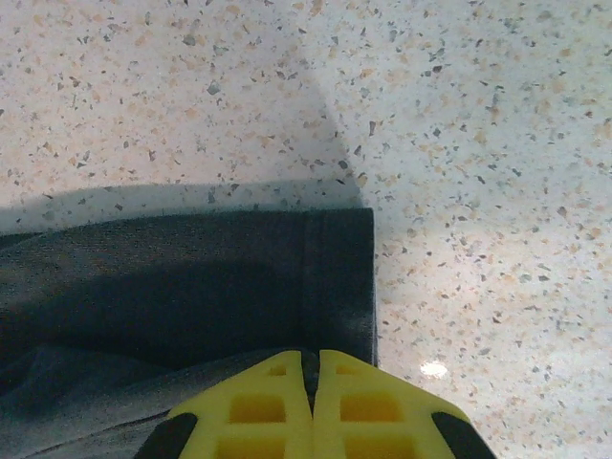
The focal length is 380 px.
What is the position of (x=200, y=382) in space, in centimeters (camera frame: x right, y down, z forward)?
(-3.5, 4.9, 12.1)

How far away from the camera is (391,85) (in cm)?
12.3

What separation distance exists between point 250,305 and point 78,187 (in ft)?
0.248

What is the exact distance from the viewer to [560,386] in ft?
0.461

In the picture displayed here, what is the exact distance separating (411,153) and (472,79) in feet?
0.099

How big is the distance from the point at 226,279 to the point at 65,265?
0.060 metres

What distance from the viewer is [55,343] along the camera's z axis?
13.7 centimetres

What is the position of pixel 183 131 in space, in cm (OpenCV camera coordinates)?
(-4.3, -3.5, 12.9)

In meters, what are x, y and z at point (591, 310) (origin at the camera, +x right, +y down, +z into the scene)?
(0.103, 0.028, 0.134)

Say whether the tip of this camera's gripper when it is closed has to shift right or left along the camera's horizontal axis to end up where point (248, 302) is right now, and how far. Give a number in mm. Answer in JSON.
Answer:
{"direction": "left", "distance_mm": 22}

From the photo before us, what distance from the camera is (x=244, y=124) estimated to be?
128 mm

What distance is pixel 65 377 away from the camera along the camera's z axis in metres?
0.129

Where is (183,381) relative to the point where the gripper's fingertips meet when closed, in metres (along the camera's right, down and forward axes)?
(-0.042, 0.014, 0.029)

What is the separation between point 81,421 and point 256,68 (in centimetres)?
13.2

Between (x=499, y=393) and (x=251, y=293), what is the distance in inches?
4.04

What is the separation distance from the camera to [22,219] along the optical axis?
137mm

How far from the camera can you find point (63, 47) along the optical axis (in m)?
0.125

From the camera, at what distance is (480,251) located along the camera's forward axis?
13.2 cm

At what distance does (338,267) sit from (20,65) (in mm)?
129

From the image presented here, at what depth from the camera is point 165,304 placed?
0.131 metres

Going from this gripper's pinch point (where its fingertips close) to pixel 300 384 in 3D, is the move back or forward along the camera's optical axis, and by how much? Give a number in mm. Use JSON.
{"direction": "back", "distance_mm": 20}

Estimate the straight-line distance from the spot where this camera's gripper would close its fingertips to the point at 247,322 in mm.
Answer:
42
